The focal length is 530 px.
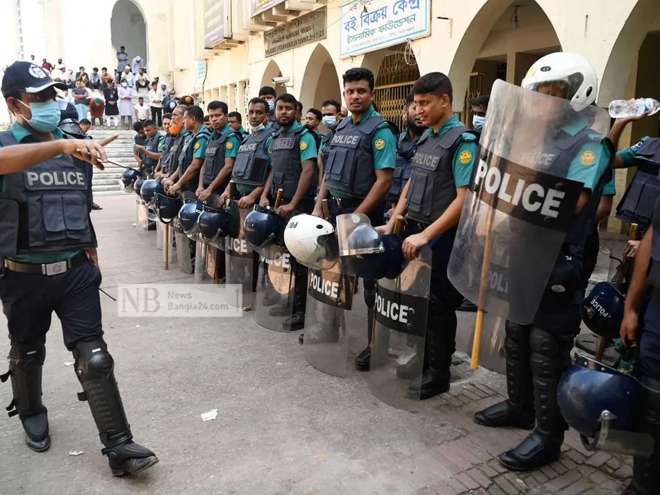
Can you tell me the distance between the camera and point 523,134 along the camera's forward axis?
6.96 feet

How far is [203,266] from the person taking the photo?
577 centimetres

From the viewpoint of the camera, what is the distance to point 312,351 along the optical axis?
3.85m

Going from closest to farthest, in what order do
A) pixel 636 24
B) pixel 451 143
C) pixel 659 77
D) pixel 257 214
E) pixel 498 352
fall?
pixel 451 143 → pixel 498 352 → pixel 257 214 → pixel 636 24 → pixel 659 77

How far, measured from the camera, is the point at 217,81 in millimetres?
18408

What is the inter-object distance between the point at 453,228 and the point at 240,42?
14379mm

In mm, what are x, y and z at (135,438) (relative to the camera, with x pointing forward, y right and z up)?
(2870, -1056, -1036)

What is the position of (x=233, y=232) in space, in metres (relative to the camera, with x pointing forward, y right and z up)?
(5.11, -0.93, 0.14)

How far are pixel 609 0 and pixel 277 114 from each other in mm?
3778

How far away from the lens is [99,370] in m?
2.51

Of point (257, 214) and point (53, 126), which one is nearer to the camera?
point (53, 126)

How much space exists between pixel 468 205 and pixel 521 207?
0.31 m

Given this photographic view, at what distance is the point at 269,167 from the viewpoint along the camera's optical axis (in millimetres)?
5174

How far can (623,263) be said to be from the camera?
3.39 meters

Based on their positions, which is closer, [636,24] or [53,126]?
[53,126]

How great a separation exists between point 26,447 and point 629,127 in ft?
30.6

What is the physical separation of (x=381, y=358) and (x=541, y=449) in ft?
3.53

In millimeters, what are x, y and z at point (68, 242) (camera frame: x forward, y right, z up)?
(2547, -1255, 26)

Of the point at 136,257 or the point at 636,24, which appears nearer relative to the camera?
the point at 636,24

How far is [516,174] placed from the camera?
2.12m

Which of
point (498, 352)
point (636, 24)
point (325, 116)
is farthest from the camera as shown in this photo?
point (325, 116)

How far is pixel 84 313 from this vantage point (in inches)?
102

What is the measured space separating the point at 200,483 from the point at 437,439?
4.11ft
